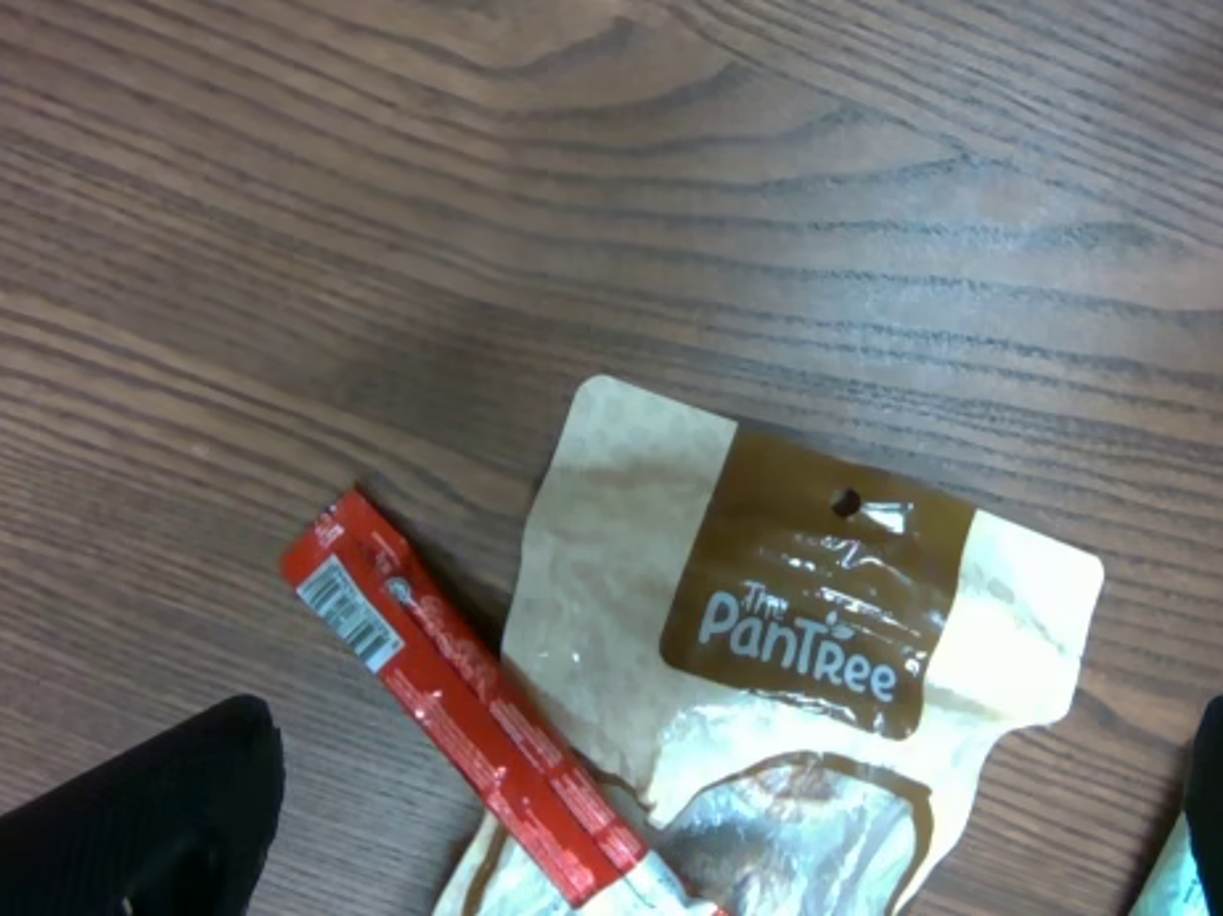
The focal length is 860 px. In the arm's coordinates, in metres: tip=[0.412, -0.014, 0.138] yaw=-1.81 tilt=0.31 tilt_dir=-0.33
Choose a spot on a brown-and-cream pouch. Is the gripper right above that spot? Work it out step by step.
Brown-and-cream pouch: at (790, 626)
Going straight down, the gripper lands at: (702, 500)
Error right in the image ≈ 0.022 m
Error up in the image ≈ -0.031 m
Image right, in the arm's axes = (cos(yaw), sin(yaw)) = (cos(-1.81), sin(-1.81)) = (-0.237, -0.972)
Image up, in the arm's axes = (-sin(yaw), cos(yaw)) = (0.972, -0.237)
Move = error right × image right + error up × image up = 0.022 × (-0.237, -0.972) + (-0.031) × (0.972, -0.237) = (-0.035, -0.014) m
Target = tip + move = (0.412, -0.014) + (-0.035, -0.014) = (0.377, -0.028) m
Length of the move = √((-0.035)² + (-0.014)²) = 0.038 m
Lined up (within 0.02 m)? 0.038 ≥ 0.02, so no
